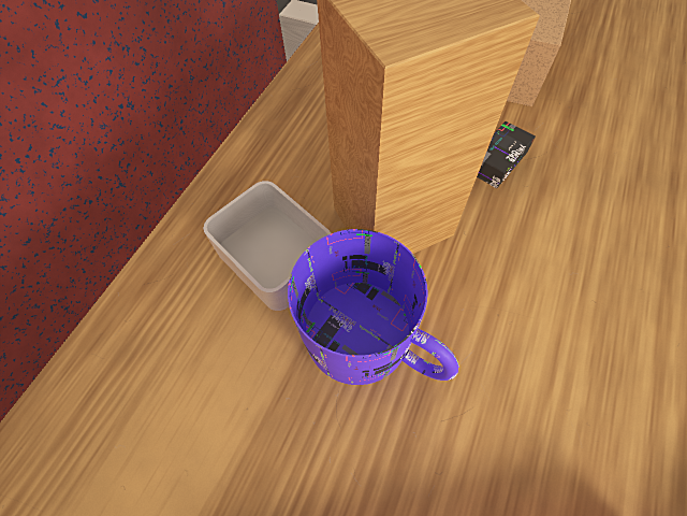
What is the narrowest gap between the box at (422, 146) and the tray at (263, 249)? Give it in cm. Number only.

2.3

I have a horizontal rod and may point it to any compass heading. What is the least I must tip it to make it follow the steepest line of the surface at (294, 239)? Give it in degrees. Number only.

0

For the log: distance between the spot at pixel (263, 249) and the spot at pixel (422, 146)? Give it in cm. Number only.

18.8

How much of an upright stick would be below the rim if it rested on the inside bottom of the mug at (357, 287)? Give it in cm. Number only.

8.1

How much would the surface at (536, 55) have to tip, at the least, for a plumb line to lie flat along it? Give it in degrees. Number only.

0

